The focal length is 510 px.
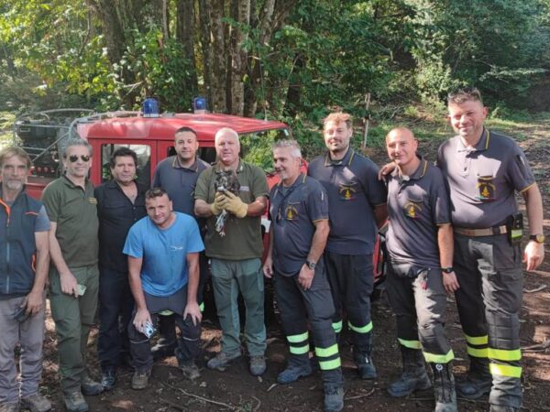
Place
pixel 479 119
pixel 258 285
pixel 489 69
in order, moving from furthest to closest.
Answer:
pixel 489 69
pixel 258 285
pixel 479 119

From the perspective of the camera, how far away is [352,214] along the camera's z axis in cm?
377

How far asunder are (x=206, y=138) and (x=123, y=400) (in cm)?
216

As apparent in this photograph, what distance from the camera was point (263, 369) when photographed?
4022 millimetres

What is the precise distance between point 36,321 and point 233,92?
16.9 ft

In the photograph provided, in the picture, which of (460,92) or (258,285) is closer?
(460,92)

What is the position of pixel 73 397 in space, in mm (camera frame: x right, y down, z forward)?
(-1383, 1320, 3443)

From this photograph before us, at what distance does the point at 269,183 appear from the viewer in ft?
15.3

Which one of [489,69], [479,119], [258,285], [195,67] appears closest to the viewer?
[479,119]

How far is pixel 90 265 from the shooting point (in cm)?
356

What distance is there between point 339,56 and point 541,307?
4.82 m

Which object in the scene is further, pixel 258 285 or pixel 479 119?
pixel 258 285

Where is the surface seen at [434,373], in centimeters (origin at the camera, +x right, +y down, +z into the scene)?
(105, 111, 347)

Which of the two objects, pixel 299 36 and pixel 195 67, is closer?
pixel 299 36

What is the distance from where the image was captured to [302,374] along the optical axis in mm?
3968

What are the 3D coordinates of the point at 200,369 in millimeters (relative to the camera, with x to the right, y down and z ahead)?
(-597, 1304, 4059)

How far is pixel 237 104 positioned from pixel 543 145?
1009 centimetres

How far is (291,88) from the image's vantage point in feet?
26.3

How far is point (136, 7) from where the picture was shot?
916 cm

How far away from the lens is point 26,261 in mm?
3184

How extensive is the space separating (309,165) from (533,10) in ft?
69.8

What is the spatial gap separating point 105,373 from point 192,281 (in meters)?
0.96

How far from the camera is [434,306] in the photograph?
3.42 m
